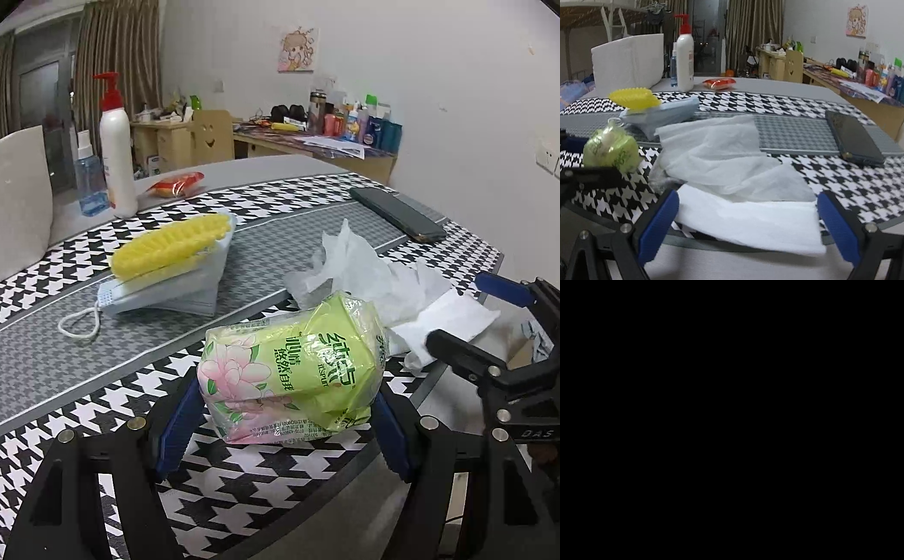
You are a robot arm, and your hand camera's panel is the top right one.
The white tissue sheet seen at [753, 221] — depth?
11.5 centimeters
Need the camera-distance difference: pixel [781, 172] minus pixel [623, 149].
3.1 centimeters
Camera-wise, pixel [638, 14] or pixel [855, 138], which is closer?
pixel [855, 138]
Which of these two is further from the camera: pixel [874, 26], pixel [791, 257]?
pixel [874, 26]
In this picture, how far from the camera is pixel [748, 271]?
9.6 centimeters
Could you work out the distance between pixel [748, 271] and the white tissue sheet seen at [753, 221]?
3.8 centimeters
